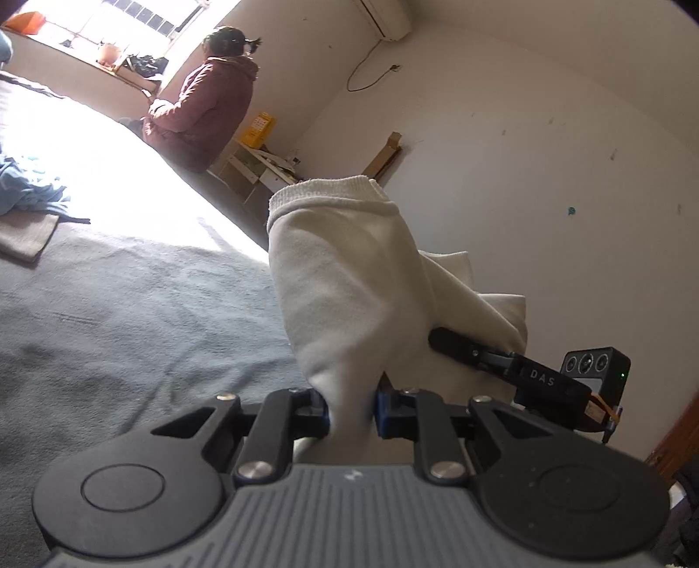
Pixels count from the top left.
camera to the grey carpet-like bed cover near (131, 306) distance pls Somewhere near 0.37 metres.
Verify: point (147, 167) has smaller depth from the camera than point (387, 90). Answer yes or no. yes
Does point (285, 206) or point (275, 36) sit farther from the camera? Farther: point (275, 36)
